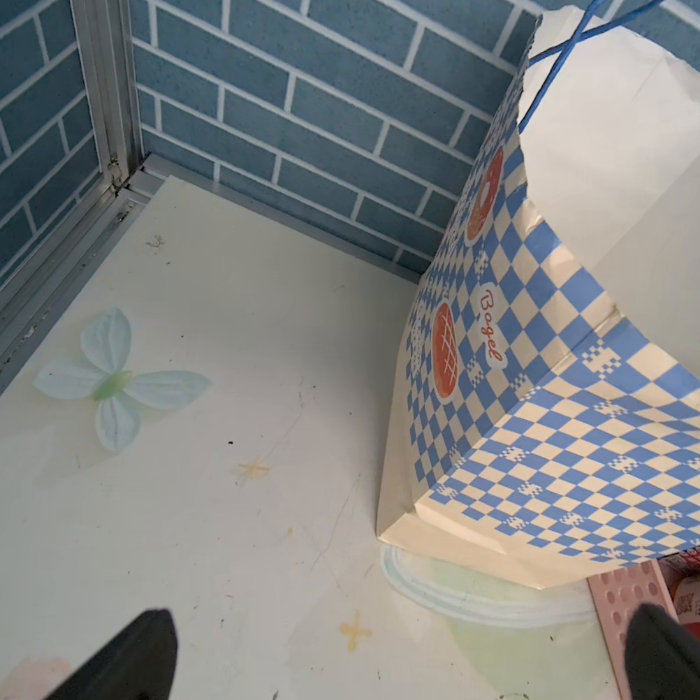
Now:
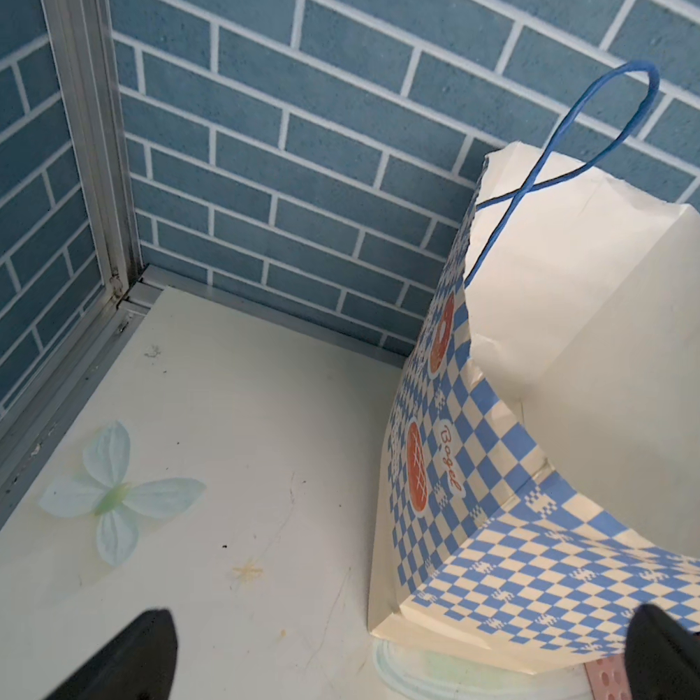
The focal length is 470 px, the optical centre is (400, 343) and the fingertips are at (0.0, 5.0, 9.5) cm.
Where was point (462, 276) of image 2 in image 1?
[514, 123]
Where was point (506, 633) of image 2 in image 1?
[526, 534]
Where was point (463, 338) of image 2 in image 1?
[517, 182]
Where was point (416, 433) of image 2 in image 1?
[446, 313]
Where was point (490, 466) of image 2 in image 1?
[543, 323]
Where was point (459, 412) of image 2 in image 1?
[507, 268]
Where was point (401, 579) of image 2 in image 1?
[418, 475]
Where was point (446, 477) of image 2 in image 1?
[483, 349]
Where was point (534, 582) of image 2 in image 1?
[567, 474]
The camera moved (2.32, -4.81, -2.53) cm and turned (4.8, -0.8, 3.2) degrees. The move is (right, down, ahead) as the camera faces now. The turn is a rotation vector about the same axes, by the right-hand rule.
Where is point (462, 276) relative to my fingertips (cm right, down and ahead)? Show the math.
In image 1: (514, 123)
Lens distortion: small
With the camera's turn undone = (514, 123) rotated by (-4.8, 0.8, -3.2) degrees = (506, 163)
Shift in y = 163 - 276 = -113 px
Pixels from centre = 163 - 343 = -180 px
Depth = (focal length * move down - pixels from centre * move ahead) / shift = (470 * (-4.81) - (-180) * (-2.53)) / (-113) = (-2260.7 - 455.4) / (-113) = -2716.1 / (-113) = 24.0 cm
Right of the camera: about 3.2 cm
Down from the camera: about -3.2 cm
Offset = (right, down, depth) - fingertips = (3.2, -3.2, 24.0) - (0.0, 5.0, 9.5) = (3.2, -8.2, 14.5) cm
Between the fingers? no
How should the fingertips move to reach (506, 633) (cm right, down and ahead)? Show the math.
In image 1: (526, 534)
Lens distortion: small, but non-square pixels can throw off triangulation
Depth: about 31.9 cm
Right of the camera: about 7.2 cm
Down from the camera: about 18.3 cm
Offset = (right, down, depth) - fingertips = (7.2, 18.3, 31.9) - (0.0, 5.0, 9.5) = (7.2, 13.3, 22.4) cm
Between the fingers? no
